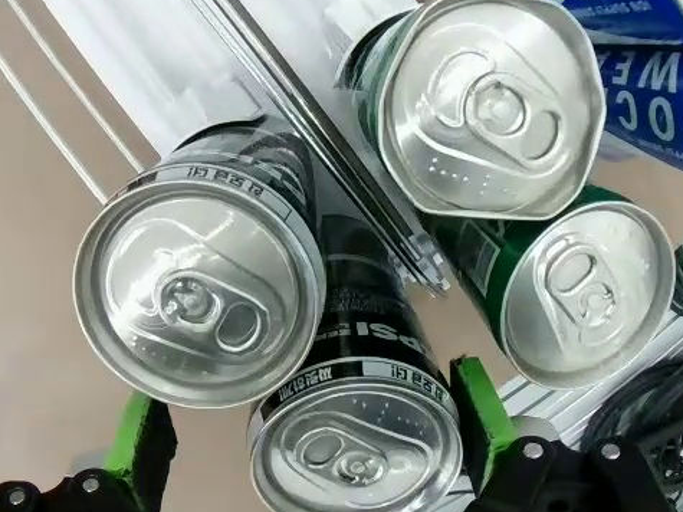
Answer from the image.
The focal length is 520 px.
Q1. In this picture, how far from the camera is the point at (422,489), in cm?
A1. approximately 11.8 centimeters

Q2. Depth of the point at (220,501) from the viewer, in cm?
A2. approximately 31.8 centimeters

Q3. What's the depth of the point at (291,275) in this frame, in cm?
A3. approximately 10.5 centimeters

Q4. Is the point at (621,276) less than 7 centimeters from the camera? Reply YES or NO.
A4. NO

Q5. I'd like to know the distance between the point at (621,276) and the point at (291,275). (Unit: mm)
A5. approximately 81 millimeters

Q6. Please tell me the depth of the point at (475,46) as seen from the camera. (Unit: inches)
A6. approximately 3.8 inches

